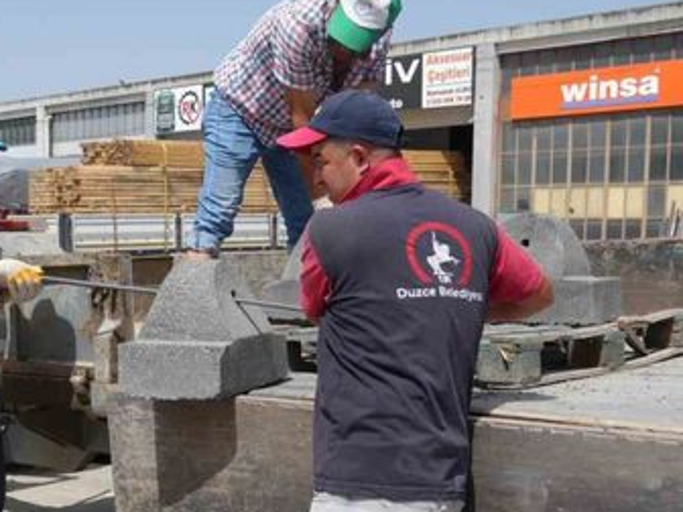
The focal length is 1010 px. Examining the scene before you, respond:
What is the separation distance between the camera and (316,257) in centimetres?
240

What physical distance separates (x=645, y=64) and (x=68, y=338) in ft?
69.2

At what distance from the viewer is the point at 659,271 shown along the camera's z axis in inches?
180

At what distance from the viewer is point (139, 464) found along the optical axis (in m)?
2.98

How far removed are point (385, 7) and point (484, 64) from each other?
70.5ft

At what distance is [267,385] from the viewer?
3000 mm

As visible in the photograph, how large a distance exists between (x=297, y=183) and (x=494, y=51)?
20805 mm

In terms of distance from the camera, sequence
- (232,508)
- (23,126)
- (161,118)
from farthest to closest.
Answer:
(23,126) > (161,118) > (232,508)

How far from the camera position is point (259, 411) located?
274cm

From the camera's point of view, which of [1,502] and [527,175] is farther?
[527,175]

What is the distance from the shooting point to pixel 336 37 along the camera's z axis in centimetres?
372

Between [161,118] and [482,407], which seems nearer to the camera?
[482,407]

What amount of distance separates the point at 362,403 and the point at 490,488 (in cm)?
39

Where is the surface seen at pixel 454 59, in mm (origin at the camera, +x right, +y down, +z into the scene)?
(2725, -4792, 25015)

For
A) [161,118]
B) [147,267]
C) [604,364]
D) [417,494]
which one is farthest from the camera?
[161,118]

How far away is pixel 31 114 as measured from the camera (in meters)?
36.1

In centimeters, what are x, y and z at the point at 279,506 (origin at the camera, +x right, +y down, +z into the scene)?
(-17, 67, 270)

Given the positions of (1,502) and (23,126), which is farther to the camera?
(23,126)

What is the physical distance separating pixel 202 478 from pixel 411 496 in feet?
2.77

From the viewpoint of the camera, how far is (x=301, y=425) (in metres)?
2.65

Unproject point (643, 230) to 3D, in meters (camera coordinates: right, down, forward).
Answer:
(6.76, -0.57, 23.62)

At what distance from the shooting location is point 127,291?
11.7 ft

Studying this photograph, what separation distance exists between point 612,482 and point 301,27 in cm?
216
